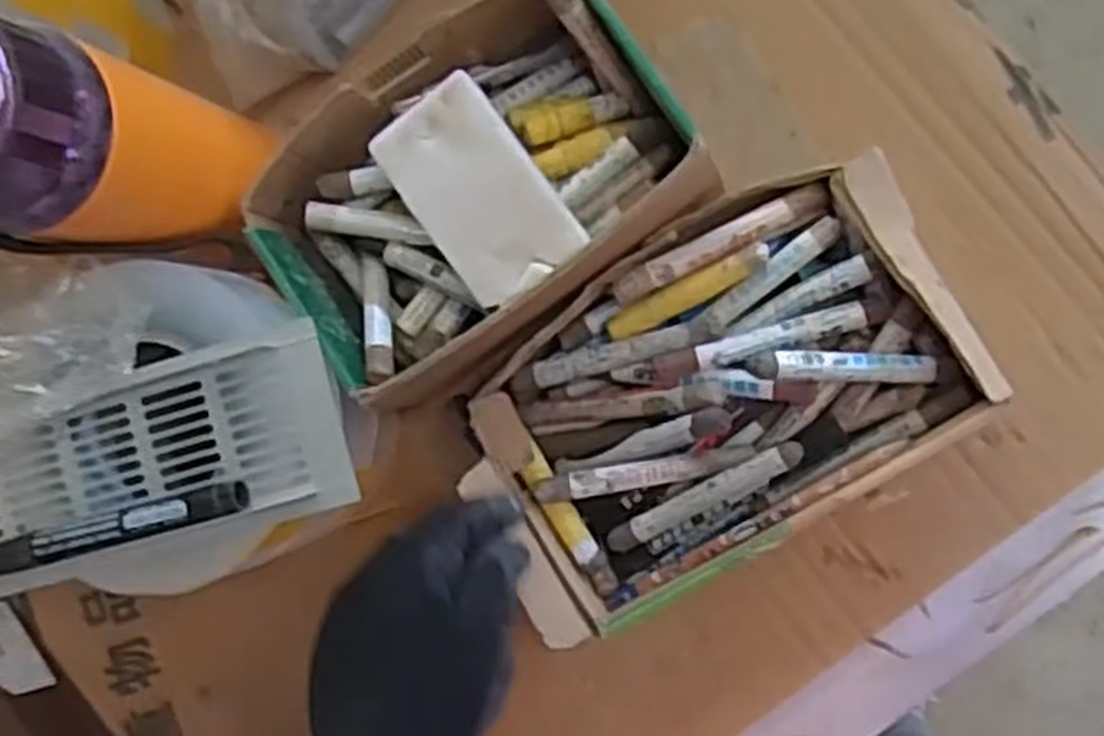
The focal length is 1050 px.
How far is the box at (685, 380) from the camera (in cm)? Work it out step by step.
Edge pixels: (462, 497), (925, 250)
Physical size ≈ 25.0 cm
Apparent size = √((925 - 462)² + (497 - 250)²) = 525 px
Depth = focal length × physical size / apparent size = 1050 × 25.0 / 525 = 50.0 cm
